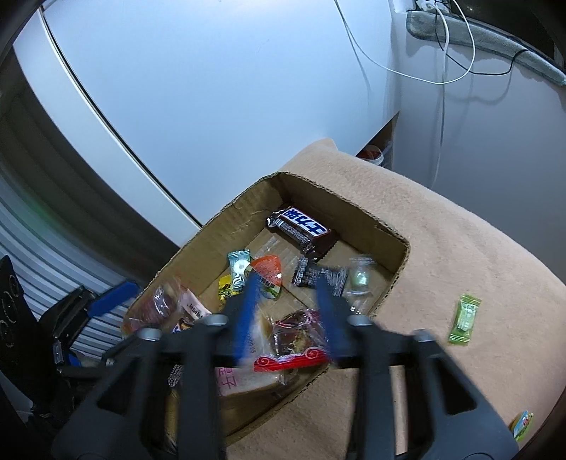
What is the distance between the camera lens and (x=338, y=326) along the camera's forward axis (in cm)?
7.5

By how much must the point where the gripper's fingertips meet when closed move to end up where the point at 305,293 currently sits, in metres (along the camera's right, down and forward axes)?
(0.019, 0.031, 0.075)

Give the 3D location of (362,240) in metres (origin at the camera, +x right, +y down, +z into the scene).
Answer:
(0.073, 0.015, 0.194)

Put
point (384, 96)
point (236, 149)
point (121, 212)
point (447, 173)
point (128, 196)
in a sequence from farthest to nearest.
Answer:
point (447, 173)
point (384, 96)
point (121, 212)
point (236, 149)
point (128, 196)

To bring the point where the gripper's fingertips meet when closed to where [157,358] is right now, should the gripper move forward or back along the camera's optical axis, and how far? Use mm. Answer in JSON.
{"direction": "back", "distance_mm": 76}

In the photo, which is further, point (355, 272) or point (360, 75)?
point (360, 75)

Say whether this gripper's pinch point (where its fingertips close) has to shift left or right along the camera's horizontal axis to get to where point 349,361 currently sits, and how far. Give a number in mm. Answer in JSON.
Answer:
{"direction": "right", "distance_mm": 22}

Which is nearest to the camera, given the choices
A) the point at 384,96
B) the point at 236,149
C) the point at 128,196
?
the point at 128,196

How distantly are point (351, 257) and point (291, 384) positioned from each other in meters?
0.138

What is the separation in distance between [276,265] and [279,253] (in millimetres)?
34

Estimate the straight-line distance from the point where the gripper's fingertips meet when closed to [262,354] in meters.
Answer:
0.061

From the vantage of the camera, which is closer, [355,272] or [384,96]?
[355,272]

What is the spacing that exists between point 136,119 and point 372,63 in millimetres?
457

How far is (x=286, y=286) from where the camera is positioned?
0.700ft

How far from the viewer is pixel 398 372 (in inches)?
5.54

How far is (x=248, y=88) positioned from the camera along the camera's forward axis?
22.9 centimetres

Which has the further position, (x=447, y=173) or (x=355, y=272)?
(x=447, y=173)

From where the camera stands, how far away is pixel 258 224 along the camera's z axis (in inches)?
9.93

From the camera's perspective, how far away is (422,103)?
1.479 feet

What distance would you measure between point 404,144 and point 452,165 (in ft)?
0.598

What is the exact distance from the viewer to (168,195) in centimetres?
23.0

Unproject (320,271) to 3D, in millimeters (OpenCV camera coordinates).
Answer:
(34, 44, 202)

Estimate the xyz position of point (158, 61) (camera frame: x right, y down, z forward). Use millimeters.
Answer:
(-124, -161, 141)

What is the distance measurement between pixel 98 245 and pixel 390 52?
75.7cm

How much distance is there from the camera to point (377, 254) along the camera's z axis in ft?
0.614

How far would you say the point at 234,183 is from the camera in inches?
11.44

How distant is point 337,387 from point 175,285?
19.3 centimetres
